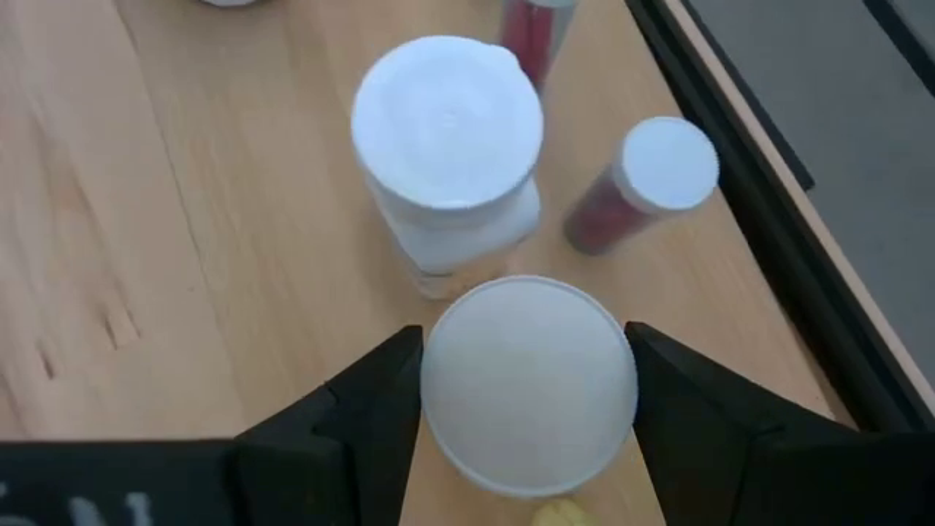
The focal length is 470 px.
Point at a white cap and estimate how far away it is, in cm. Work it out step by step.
Pixel: (446, 119)
Endpoints: (352, 123), (542, 123)
Size in the image = 542 - 352 = 190 px
True size ≈ 3.9 cm
Distance = focal length · true size / size in the image = 470 · 3.9 / 190 = 9.6 cm
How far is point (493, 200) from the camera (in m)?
0.094
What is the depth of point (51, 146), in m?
0.218
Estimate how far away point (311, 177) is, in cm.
17.9
